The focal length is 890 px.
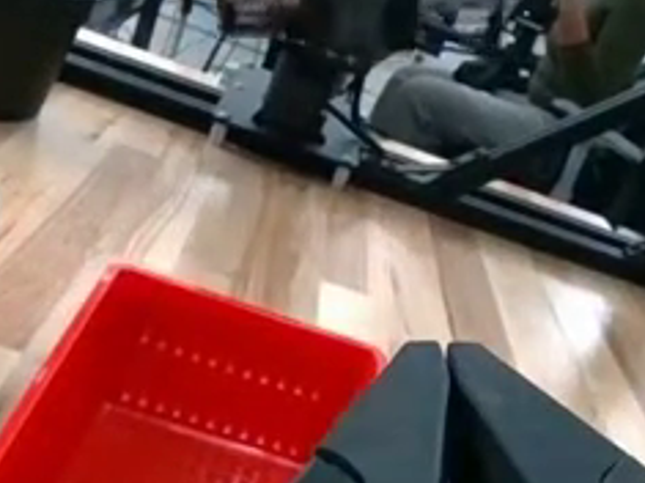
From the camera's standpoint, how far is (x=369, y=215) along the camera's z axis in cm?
72.4

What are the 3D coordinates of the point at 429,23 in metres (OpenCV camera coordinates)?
(0.075, -0.152, 0.615)

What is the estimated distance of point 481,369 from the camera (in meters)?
0.094

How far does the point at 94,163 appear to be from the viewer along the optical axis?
0.625 m

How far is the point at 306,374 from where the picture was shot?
36.4 centimetres

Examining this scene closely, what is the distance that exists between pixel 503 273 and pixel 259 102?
0.266m

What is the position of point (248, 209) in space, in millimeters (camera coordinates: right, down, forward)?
(-52, -23, 648)

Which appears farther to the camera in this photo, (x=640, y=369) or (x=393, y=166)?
(x=393, y=166)

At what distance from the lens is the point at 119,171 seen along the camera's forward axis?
24.82 inches

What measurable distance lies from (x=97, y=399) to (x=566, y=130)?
0.516m

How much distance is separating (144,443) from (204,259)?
7.93 inches

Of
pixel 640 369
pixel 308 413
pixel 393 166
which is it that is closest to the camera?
pixel 308 413

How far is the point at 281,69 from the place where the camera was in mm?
754

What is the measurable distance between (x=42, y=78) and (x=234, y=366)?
354 mm

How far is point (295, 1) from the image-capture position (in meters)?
0.704

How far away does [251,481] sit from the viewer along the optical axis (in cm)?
36.1

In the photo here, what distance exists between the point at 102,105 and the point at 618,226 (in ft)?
1.635

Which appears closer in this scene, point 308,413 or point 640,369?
point 308,413

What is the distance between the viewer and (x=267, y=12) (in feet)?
2.334

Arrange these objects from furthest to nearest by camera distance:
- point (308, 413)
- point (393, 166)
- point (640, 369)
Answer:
point (393, 166) → point (640, 369) → point (308, 413)

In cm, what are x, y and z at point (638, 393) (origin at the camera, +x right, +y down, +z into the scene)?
(21.7, 10.5, 59.8)

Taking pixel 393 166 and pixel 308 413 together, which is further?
pixel 393 166
